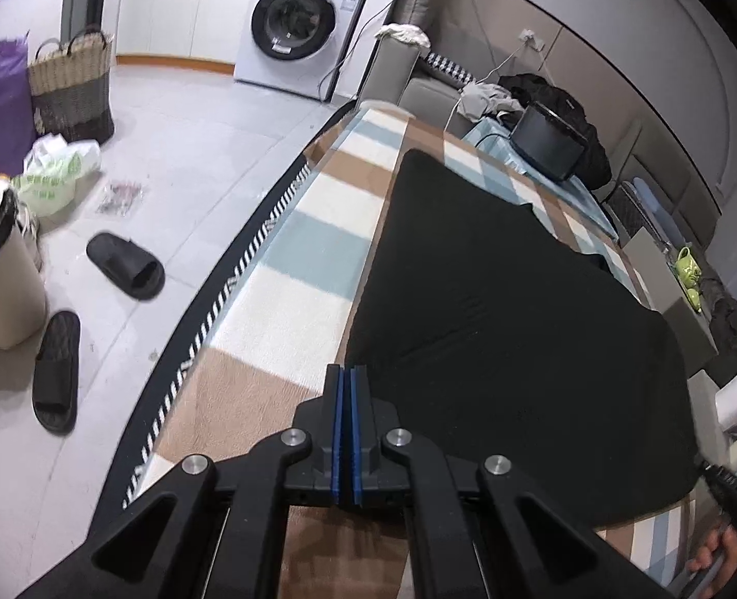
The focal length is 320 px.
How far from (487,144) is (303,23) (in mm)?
1447

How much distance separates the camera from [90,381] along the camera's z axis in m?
0.506

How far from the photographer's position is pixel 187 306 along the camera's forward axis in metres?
0.726

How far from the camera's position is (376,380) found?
7.16 inches

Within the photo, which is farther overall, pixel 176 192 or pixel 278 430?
pixel 176 192

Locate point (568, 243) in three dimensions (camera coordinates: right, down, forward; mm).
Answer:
(368, -100, 492)

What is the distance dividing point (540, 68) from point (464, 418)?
2.875 metres

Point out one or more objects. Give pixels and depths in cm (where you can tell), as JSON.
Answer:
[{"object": "woven basket", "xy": [72, 87]}, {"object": "dark bag", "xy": [552, 139], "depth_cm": 97.5}, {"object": "washing machine", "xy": [303, 25], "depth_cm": 145.3}, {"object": "black garment", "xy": [510, 304], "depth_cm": 27.2}]

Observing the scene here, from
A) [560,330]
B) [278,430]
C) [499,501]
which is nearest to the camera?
[499,501]

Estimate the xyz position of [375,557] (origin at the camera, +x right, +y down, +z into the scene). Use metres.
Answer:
(0.007, 0.143, 0.133)

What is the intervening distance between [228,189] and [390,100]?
1.138 m

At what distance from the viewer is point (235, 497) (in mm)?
54

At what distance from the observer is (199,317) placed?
71.4 centimetres

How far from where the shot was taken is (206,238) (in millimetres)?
878

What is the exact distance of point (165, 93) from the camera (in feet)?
4.533

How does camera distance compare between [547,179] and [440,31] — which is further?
[440,31]

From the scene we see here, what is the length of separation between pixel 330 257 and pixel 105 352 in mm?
688

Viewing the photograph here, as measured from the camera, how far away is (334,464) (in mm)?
72
